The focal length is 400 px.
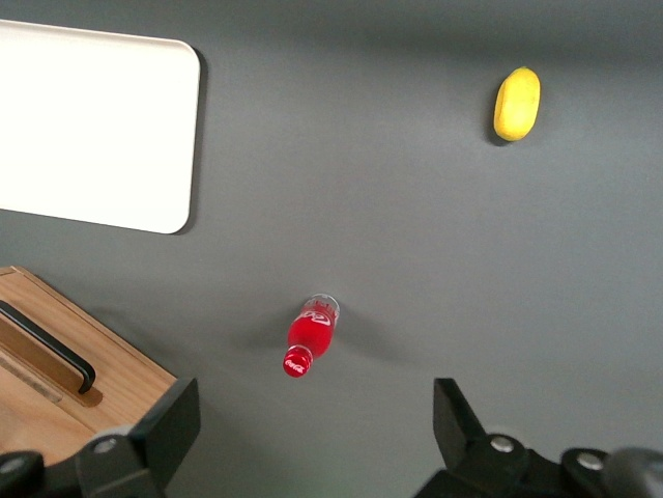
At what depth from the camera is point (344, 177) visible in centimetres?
56.5

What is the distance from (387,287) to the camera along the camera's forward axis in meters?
0.58

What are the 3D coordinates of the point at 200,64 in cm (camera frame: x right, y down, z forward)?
(-19.1, -26.0, 55.7)

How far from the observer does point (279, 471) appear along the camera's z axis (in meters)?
0.65

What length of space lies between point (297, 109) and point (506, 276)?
1.237ft

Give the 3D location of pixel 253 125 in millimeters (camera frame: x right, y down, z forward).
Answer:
(-117, -176, 565)

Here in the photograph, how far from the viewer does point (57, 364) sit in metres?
0.52

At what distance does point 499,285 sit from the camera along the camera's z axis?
1.868 feet

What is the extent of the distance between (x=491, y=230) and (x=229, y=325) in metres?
0.41

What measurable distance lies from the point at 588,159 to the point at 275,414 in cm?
59.0

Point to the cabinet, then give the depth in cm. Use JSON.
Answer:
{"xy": [115, 378], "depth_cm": 55.9}

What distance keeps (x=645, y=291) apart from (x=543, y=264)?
0.483ft

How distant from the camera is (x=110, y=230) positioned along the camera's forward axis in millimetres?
606

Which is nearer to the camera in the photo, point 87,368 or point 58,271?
point 87,368

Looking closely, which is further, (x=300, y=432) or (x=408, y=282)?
(x=300, y=432)

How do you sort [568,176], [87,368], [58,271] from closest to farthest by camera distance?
[87,368] → [568,176] → [58,271]

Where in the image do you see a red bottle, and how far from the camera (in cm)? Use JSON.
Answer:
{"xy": [311, 336], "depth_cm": 46.0}

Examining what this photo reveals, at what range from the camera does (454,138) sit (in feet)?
1.79

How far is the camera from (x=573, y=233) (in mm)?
550
